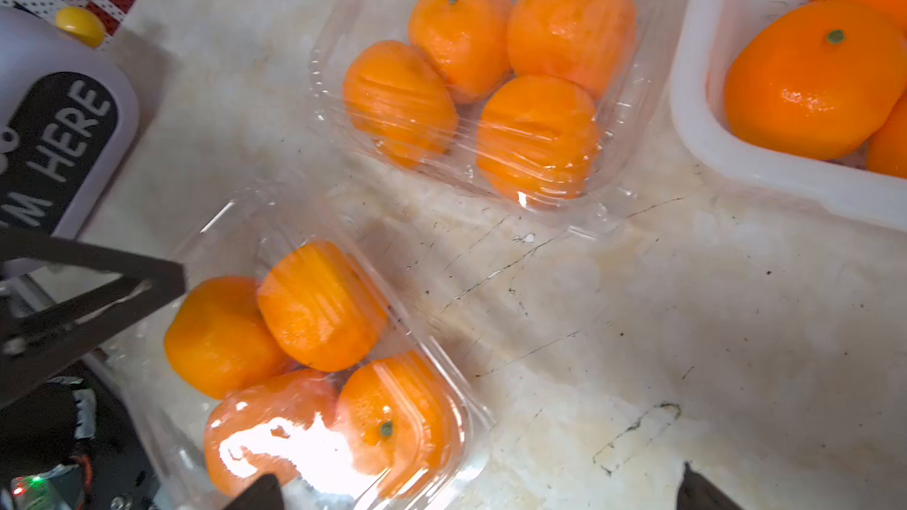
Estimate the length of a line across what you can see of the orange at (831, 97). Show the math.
Real size ~ 7.1 cm
Edges: (764, 30), (870, 135)
Apparent size = sqrt((870 - 764)**2 + (135 - 30)**2) = 149 px
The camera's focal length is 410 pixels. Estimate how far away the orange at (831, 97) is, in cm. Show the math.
Depth = focal length * real size / apparent size = 410 * 7.1 / 149 = 19.5 cm
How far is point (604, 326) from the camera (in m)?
0.253
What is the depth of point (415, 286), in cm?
28.7
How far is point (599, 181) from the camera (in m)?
0.273
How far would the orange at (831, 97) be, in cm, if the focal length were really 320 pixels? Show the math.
Depth = focal length * real size / apparent size = 320 * 7.1 / 149 = 15.2 cm
